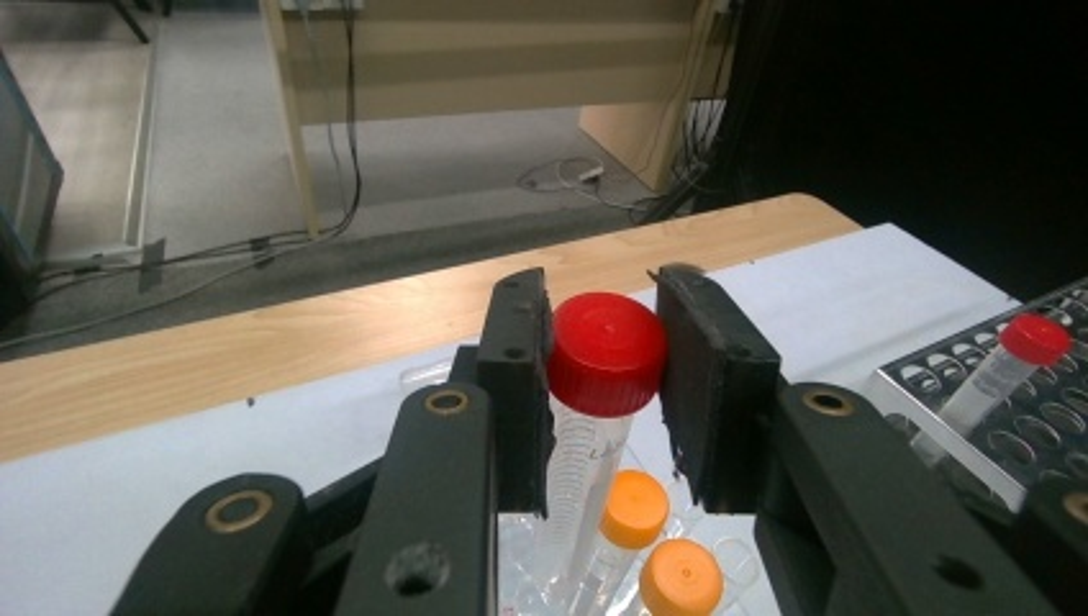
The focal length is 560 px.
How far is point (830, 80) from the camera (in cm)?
119.6
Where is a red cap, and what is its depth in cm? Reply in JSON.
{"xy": [606, 363], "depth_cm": 9.3}
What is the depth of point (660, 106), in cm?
181.0
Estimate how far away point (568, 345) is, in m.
0.096
